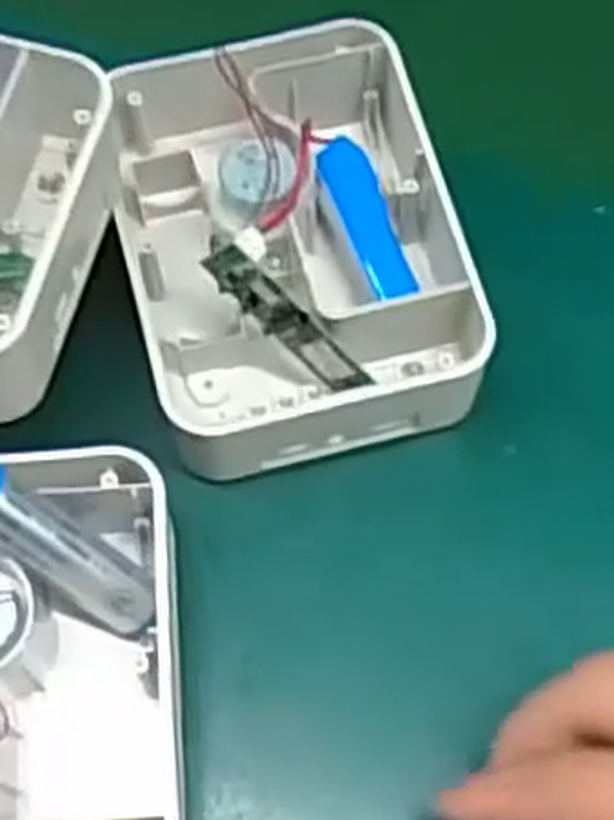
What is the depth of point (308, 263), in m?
0.371
